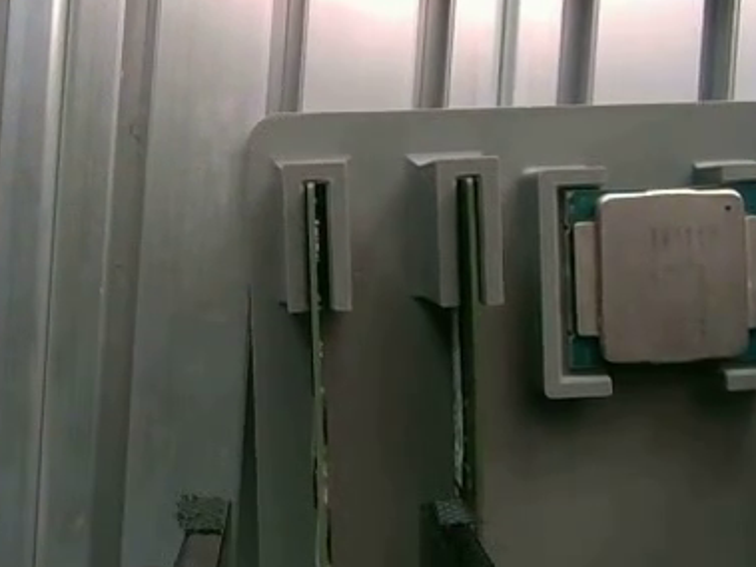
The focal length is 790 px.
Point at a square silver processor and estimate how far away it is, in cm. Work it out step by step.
Position in the image: (673, 246)
Endpoints: (671, 190), (675, 362)
Size in the image = sqrt((675 - 671)^2 + (362 - 190)^2) = 172 px
Real size ≈ 4.3 cm
Distance = focal length * real size / size in the image = 790 * 4.3 / 172 = 19.8 cm
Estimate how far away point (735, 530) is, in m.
0.212
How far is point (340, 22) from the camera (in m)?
0.212
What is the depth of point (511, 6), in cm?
21.5
